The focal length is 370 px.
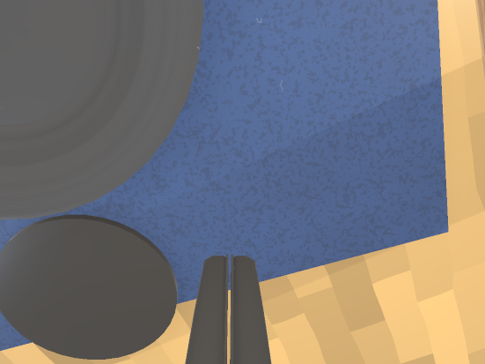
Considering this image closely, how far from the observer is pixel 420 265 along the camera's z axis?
20.7 cm

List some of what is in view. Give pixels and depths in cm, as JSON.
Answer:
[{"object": "plate", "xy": [63, 84], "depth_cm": 14.7}, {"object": "coaster", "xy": [84, 286], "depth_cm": 19.0}]

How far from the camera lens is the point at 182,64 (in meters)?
0.134

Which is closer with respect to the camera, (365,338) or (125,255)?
(125,255)

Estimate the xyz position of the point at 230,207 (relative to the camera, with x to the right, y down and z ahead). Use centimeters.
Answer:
(-0.6, 1.3, 18.1)

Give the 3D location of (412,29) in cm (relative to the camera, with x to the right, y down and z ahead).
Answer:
(6.9, -6.2, 15.3)

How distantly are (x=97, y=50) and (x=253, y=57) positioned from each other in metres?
0.062

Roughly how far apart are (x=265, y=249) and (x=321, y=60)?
97 mm

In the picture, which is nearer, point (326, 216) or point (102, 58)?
point (102, 58)

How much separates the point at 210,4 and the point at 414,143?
110mm

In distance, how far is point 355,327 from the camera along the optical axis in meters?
0.223

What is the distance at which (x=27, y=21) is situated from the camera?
0.137 metres

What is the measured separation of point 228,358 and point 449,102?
0.186 meters

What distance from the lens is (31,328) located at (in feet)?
0.652

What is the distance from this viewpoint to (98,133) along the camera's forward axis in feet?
0.488

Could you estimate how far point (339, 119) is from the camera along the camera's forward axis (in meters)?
0.167

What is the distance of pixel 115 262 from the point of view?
18.5cm

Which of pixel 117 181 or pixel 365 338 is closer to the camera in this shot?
pixel 117 181
